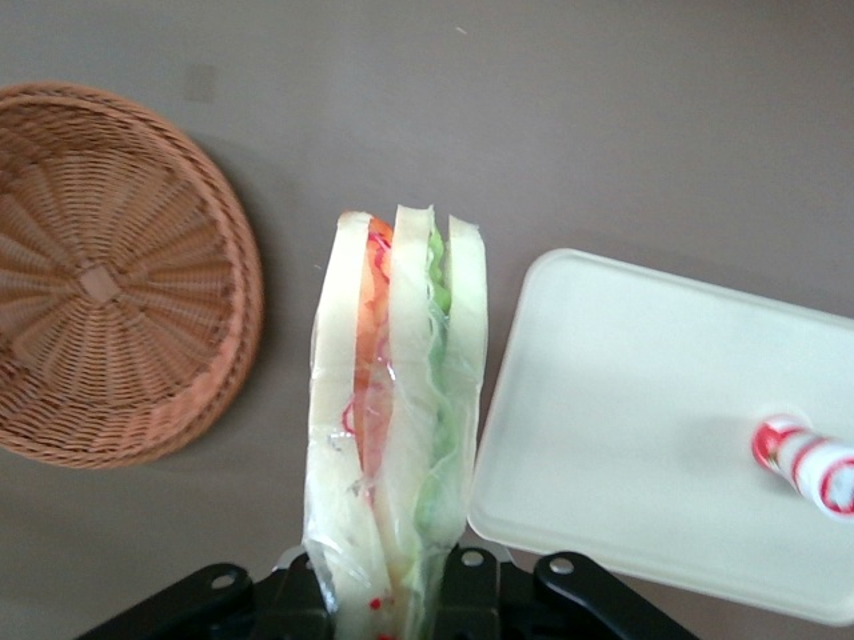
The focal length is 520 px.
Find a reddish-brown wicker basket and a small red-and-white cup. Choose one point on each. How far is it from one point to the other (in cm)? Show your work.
Reddish-brown wicker basket: pixel (115, 274), depth ≈ 43.0 cm
Small red-and-white cup: pixel (805, 463), depth ≈ 38.0 cm
Offset in the image plane ≈ 56.0 cm
Depth offset = 43.0 − 38.0 = 5.0 cm
Total distance = √(offset in the image plane² + depth offset²) = √(56.0² + 5.0²) = 56.2 cm
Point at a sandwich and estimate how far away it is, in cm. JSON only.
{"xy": [396, 427], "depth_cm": 12.4}
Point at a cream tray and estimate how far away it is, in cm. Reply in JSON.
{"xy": [654, 440], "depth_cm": 44.8}
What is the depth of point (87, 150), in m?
0.417
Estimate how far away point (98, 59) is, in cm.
41.9
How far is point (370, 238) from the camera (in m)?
0.151
